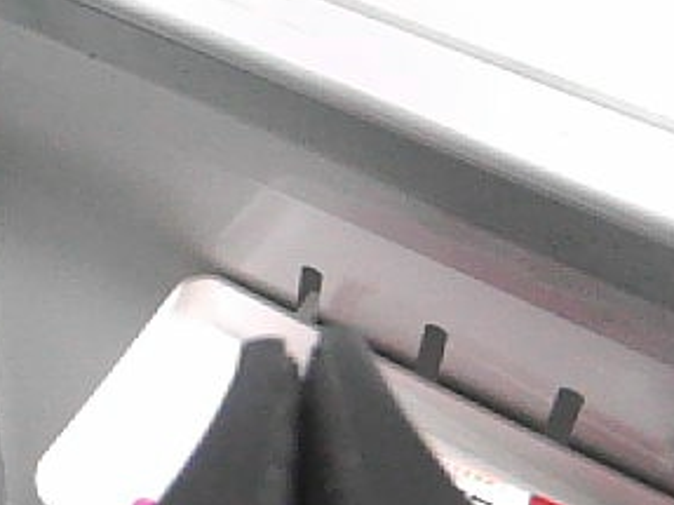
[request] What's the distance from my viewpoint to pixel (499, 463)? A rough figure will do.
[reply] 0.33 meters.
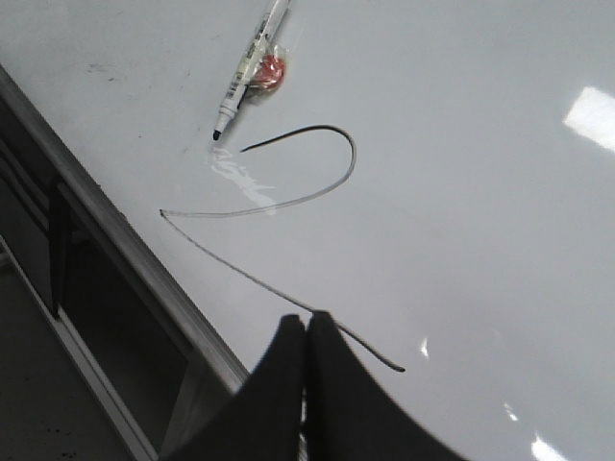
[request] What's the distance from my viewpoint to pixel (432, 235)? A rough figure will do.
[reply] 0.32 meters.
